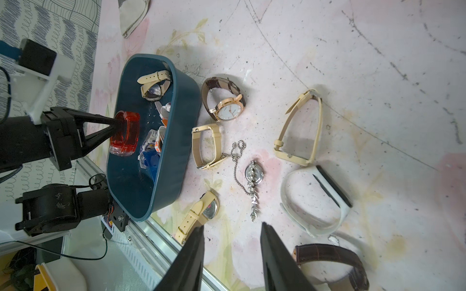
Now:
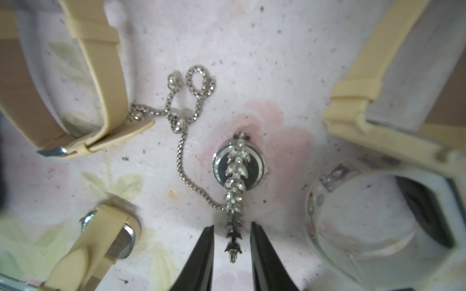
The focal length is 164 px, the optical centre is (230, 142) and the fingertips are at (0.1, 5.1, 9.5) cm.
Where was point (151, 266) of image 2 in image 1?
[221, 230]
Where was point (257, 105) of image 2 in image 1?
[259, 151]
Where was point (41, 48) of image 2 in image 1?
[202, 139]
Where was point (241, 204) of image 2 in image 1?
[255, 191]
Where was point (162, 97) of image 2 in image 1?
[230, 150]
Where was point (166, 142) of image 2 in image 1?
[231, 166]
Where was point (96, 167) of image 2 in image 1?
[208, 176]
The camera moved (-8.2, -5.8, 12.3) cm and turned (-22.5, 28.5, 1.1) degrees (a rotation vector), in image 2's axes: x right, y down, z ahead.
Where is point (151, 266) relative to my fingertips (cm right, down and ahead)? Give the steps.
Match in image 1: (221, 230)
Lens distortion: small
Without the rotation = (221, 230) rotated by (22.5, -28.5, -1.1) degrees = (137, 165)
Parallax in y = 165 - 266 = -101 px
Pixels from centre = 165 - 142 = 23 px
Depth = (focal length · move down - pixels from centre · move ahead) / parallax = (164 · (-5.8) - 23 · 12.3) / (-101) = (-951.2 - 282.9) / (-101) = -1234.1 / (-101) = 12.2 cm
Right of the camera ≈ -5.9 cm
Down from the camera ≈ 8.7 cm
Offset = (right, down, depth) - fingertips = (-5.9, 8.7, 12.2) - (0.1, 5.1, 9.5) = (-6.0, 3.6, 2.7) cm
Between the fingers? no
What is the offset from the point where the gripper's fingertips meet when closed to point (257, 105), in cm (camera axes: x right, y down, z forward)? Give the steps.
Match in image 1: (259, 151)
Lens distortion: small
Without the rotation = (259, 151) rotated by (22.5, -28.5, -1.1) degrees = (173, 82)
Parallax in x = 173 - 257 = -84 px
Pixels from centre = 173 - 230 = -57 px
Depth = (focal length · move right - pixels from centre · move ahead) / parallax = (164 · (-8.2) - (-57) · 12.3) / (-84) = (-1344.8 - (-701.1)) / (-84) = -643.7 / (-84) = 7.7 cm
Right of the camera = (x - centre x) · depth / focal length = (257 - 230) · 7.7 / 164 = 1.3 cm
Down from the camera = (y - centre y) · depth / focal length = (105 - 142) · 7.7 / 164 = -1.7 cm
Offset = (right, down, depth) - fingertips = (1.3, -1.7, 7.7) - (0.1, 5.1, 9.5) = (1.2, -6.8, -1.8) cm
Between the fingers? no
